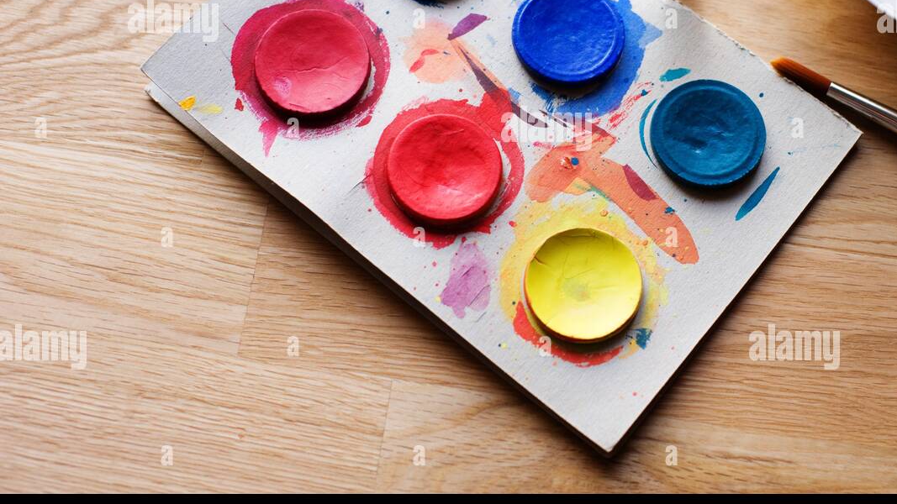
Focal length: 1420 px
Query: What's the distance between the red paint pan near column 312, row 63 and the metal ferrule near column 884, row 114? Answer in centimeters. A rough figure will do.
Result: Approx. 22 cm.
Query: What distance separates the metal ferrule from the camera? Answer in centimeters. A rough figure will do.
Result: Approx. 54 cm.
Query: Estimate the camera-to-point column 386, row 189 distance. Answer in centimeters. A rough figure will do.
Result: Approx. 53 cm.
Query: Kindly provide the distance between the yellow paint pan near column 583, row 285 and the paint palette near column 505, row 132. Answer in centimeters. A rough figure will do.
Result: Approx. 7 cm.
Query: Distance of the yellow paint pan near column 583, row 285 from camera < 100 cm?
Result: Yes.
